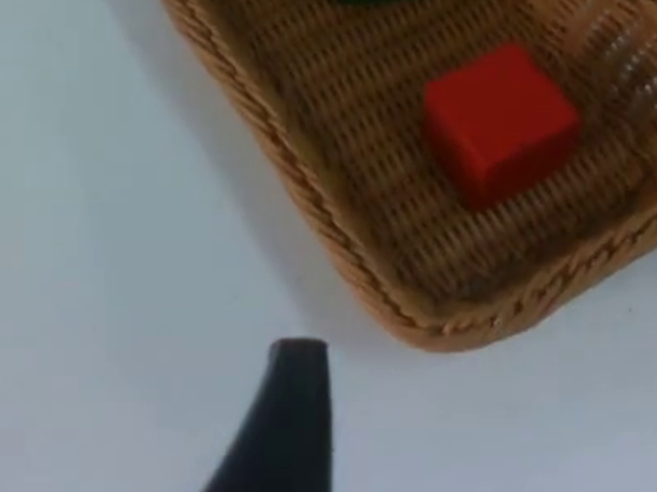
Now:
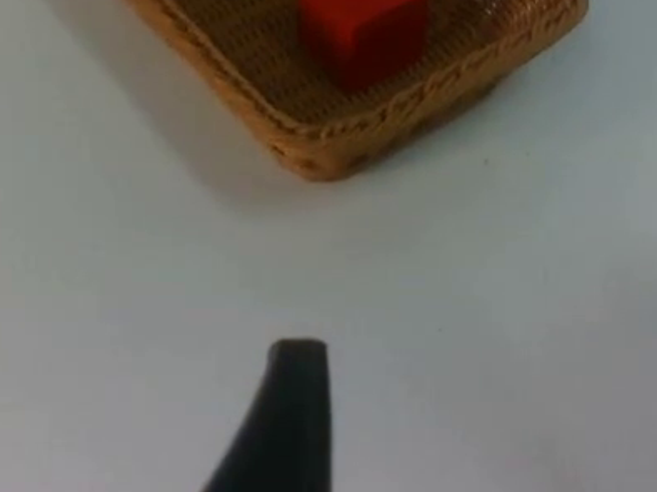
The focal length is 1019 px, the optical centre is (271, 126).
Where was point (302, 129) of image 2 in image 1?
[423, 321]
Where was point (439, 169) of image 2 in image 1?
[574, 313]
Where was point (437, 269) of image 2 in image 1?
[564, 452]
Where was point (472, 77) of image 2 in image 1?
[628, 253]
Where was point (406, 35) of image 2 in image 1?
[548, 156]
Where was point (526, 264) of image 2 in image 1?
out of view
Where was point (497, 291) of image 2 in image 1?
[631, 487]
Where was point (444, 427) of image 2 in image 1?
out of view
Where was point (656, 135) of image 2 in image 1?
out of view
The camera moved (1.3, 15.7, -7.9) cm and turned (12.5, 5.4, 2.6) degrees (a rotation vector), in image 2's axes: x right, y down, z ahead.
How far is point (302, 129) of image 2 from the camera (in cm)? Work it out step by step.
Match in image 1: (423, 321)
Lens distortion: small
Corrected for the turn = (423, 321) rotated by (-12.5, -5.4, -2.6) degrees = (347, 557)
Disparity in y = 557 - 129 = 428 px
Pixels from centre = 557 - 126 = 431 px
Depth = (focal length * move down - pixels from centre * move ahead) / disparity = (1019 * 15.7 - 431 * (-7.9)) / 428 = (15998.3 - (-3404.9)) / 428 = 19403.2 / 428 = 45.3 cm
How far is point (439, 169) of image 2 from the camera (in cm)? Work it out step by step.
Match in image 1: (574, 313)
Lens distortion: small
Corrected for the turn = (574, 313) rotated by (-12.5, -5.4, -2.6) degrees = (501, 536)
Disparity in y = 536 - 169 = 367 px
Pixels from centre = 536 - 126 = 410 px
Depth = (focal length * move down - pixels from centre * move ahead) / disparity = (1019 * 15.7 - 410 * (-7.9)) / 367 = (15998.3 - (-3239)) / 367 = 19237.3 / 367 = 52.4 cm
